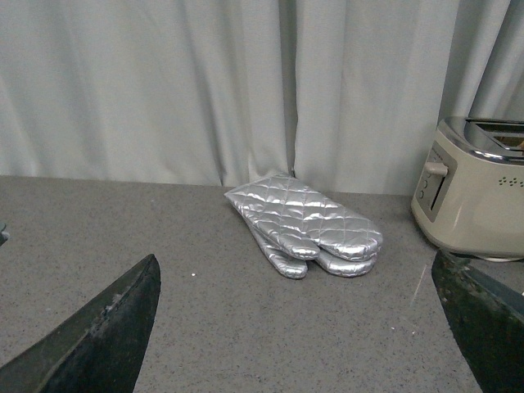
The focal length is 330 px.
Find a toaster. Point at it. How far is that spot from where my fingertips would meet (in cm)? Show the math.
Where the fingertips would meet: at (295, 260), depth ≈ 10.2 cm
Toaster: at (468, 198), depth ≈ 47.4 cm
Ahead = object depth - fingertip depth = 47.4 - 10.2 = 37.2 cm
Right of the fingertips ≈ 29.2 cm
Down from the fingertips ≈ -2.3 cm
Distance = sqrt(ahead^2 + right^2 + down^2) = sqrt(37.2^2 + 29.2^2 + (-2.3)^2) = 47.3 cm
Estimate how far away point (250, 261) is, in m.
0.514
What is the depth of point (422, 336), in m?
0.407
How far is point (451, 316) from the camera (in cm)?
8.9
